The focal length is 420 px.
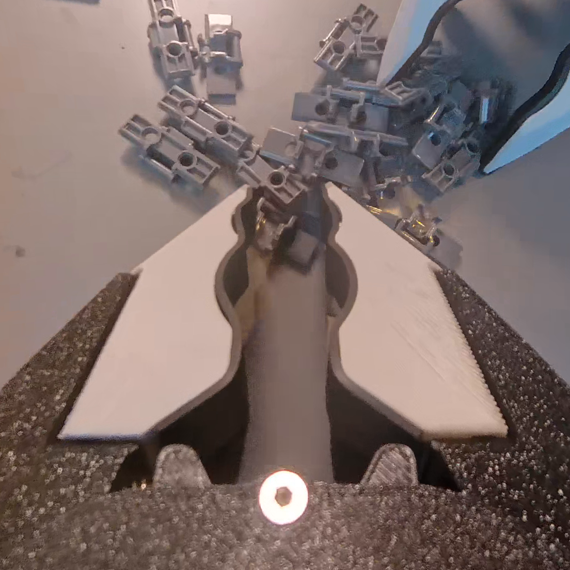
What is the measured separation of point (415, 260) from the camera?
98 mm

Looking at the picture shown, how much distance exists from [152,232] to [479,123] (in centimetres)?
14.1

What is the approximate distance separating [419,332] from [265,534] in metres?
0.045

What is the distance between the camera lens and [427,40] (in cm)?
14.4

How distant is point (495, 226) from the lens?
16.8 centimetres

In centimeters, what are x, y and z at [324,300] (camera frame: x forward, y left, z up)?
(15.6, -1.5, -0.5)

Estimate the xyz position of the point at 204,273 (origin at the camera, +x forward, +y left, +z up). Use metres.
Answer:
(0.095, 0.018, 0.003)

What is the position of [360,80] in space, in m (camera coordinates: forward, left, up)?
(0.167, -0.032, 0.088)

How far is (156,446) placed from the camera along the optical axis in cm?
6.7

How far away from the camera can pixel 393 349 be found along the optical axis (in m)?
0.079

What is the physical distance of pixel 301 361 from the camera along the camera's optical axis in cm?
15.2

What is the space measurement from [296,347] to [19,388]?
93mm

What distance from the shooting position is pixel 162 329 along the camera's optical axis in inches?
3.28

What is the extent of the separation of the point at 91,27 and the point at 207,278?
13.5cm

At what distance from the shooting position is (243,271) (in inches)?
4.21

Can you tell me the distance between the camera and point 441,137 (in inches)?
6.47
